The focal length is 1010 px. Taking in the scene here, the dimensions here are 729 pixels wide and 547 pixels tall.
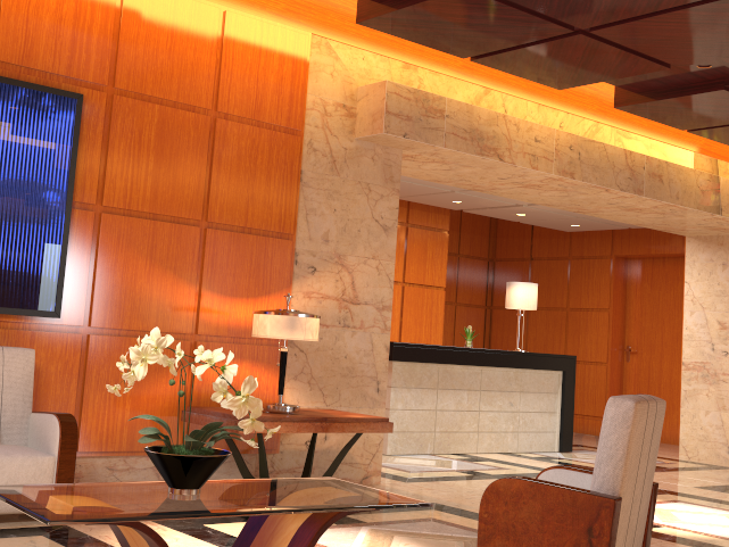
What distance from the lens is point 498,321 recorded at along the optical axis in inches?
660

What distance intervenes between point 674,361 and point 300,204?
8.63m

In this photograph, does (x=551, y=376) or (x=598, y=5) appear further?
(x=551, y=376)

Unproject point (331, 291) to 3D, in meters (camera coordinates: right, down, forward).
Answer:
(-0.26, 0.14, 7.89)

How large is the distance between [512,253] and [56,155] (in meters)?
11.2

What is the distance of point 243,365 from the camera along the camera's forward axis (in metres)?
7.32

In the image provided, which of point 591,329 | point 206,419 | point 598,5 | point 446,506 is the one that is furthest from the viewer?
point 591,329

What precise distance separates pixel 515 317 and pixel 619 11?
10.5 m

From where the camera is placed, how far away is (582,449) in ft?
41.4

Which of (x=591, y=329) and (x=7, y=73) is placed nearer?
(x=7, y=73)

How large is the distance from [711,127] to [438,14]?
3792mm

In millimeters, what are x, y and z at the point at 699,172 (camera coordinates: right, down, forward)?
(3528, -1066, 10571)

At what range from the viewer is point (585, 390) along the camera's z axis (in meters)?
15.3

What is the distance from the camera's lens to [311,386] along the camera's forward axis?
776 cm

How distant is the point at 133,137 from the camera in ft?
22.2

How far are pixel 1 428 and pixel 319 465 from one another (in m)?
2.67

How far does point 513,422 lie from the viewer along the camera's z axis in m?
11.5

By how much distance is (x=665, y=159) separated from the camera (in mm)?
10802

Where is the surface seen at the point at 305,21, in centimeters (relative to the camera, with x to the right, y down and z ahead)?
(-46, -196, 773)

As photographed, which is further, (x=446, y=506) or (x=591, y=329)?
(x=591, y=329)

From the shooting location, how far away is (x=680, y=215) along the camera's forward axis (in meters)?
11.0

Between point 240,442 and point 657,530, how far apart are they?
294 cm

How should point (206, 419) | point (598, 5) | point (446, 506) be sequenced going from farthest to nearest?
point (446, 506) > point (206, 419) > point (598, 5)
